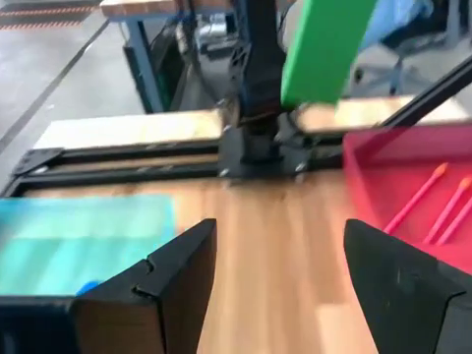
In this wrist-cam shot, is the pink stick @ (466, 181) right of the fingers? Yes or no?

Yes

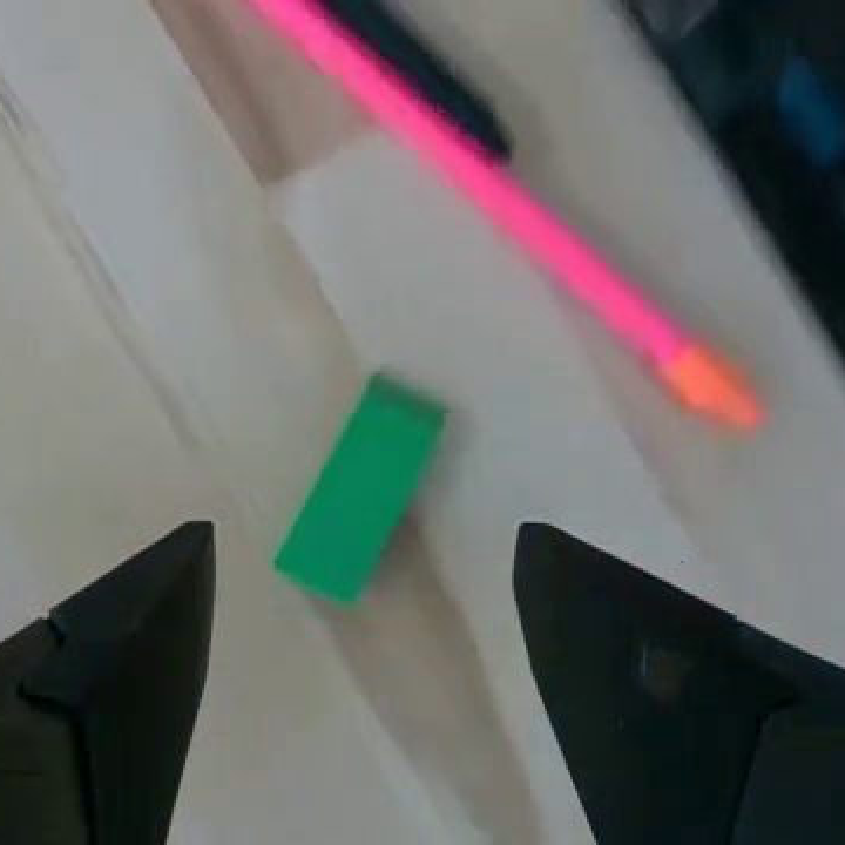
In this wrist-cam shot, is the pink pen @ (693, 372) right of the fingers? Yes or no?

Yes

